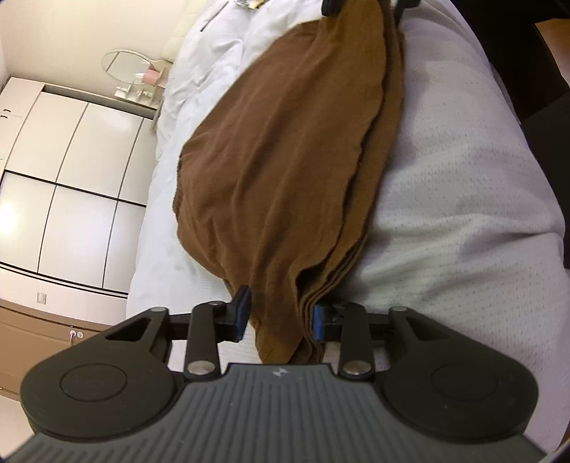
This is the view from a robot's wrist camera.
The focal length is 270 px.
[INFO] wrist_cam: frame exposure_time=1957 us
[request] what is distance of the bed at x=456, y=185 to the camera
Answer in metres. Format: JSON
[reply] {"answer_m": 0.091}
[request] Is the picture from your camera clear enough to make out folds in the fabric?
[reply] Yes, the picture is bright and sharp enough to show the folds clearly.
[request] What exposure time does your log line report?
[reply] The log reports an exposure time of 1957 us.
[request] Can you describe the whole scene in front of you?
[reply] A bunched brown cloth lies across a rumpled whitish fabric, and black gripper parts reach in from the bottom edge. The view is tilted, with white panels that look like cabinets or drawers on the left. Some dark shapes show at the upper right.
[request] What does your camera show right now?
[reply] My camera shows a brown cloth lying on wrinkled pale fabric, with black gripper parts along the bottom and white cabinet-like panels behind.
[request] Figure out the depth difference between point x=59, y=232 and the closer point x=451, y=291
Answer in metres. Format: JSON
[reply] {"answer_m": 1.536}
